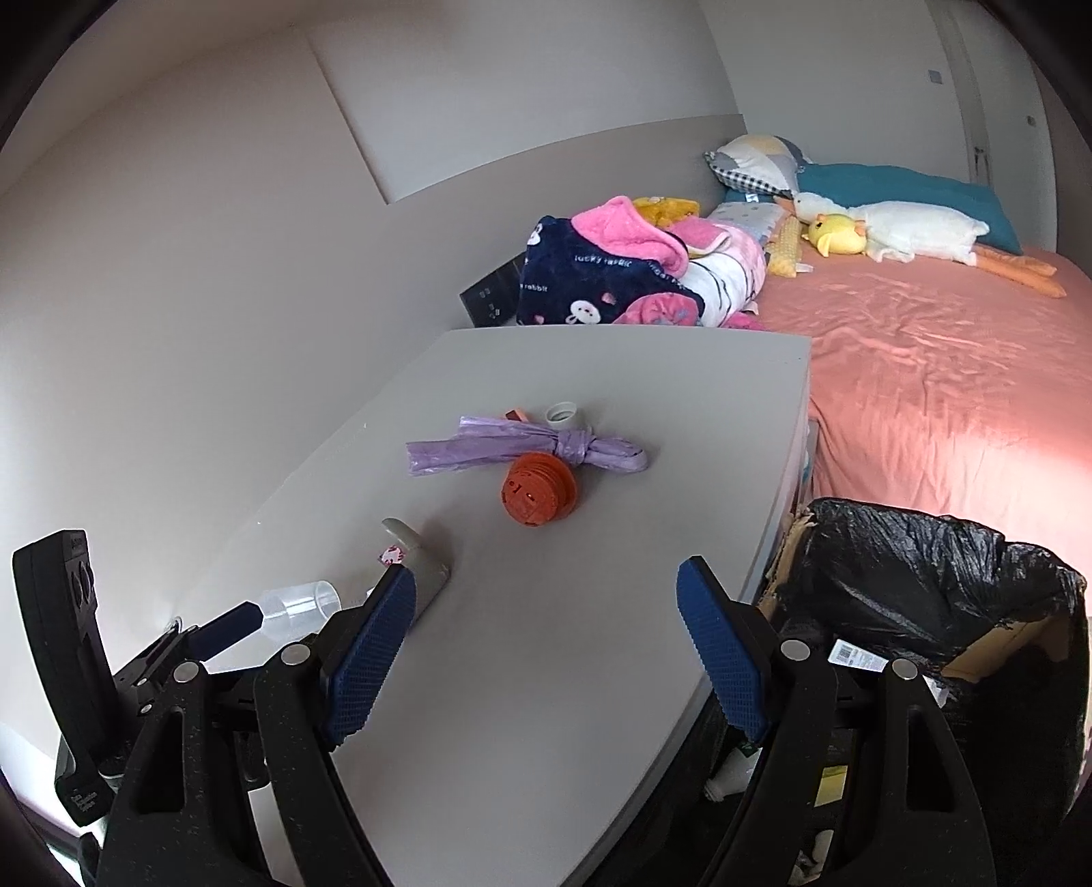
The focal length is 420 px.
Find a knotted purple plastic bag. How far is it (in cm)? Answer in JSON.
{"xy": [483, 441], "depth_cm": 25.6}
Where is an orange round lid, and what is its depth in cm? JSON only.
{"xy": [540, 484], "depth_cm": 23.9}
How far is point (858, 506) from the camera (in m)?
0.271
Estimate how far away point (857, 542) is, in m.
0.278
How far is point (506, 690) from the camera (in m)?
0.191
